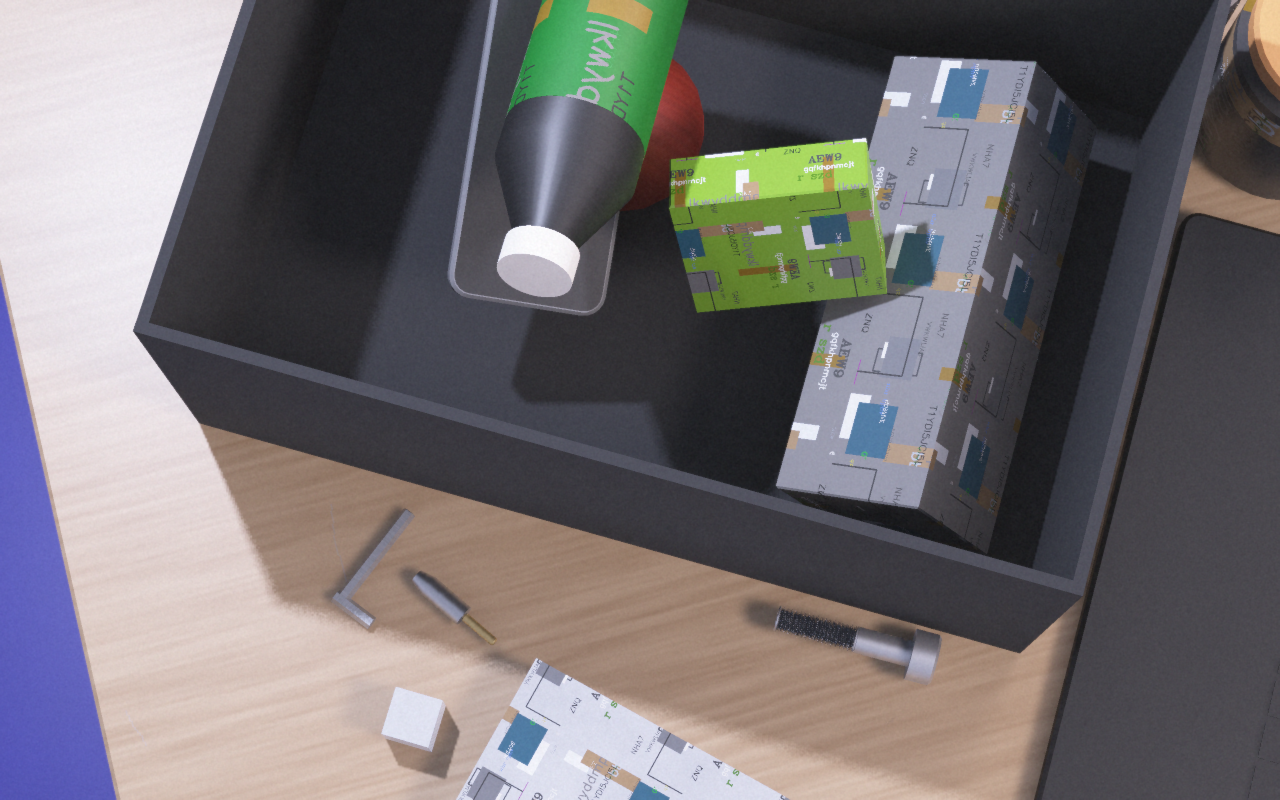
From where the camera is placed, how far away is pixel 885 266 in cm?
116.8

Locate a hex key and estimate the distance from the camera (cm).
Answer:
[367,568], 121.1 cm

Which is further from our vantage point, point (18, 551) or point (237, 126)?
point (18, 551)

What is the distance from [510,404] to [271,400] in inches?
5.53

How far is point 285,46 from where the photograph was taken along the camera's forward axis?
3.843 ft

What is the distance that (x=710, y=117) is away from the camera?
49.63 inches

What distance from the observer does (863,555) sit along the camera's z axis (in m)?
1.090

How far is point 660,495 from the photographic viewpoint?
1087 millimetres

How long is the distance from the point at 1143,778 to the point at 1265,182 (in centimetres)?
27.2

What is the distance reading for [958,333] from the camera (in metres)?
1.143

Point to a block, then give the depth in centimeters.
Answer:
(413, 719), 118.1 centimeters

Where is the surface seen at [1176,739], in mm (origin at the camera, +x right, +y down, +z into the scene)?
(233, 147, 1190)

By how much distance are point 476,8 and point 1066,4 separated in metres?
0.280

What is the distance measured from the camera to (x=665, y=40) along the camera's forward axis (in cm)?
110.3

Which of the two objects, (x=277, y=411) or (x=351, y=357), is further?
(x=351, y=357)

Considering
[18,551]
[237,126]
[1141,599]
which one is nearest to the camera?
[237,126]

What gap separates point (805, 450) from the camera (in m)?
1.163

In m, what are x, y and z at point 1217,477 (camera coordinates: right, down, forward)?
(0.256, 0.034, 1.216)

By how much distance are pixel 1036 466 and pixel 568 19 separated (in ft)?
1.004
